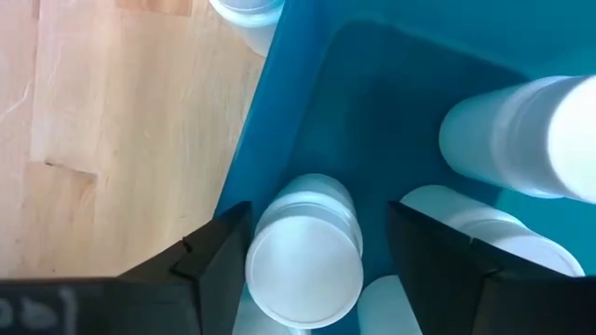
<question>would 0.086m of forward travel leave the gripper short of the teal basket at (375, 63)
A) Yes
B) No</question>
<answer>B</answer>
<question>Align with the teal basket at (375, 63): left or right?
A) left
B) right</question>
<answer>B</answer>
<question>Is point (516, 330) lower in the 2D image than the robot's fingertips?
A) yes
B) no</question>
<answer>A</answer>
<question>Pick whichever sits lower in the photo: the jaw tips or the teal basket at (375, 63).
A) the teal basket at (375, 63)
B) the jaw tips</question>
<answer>B</answer>
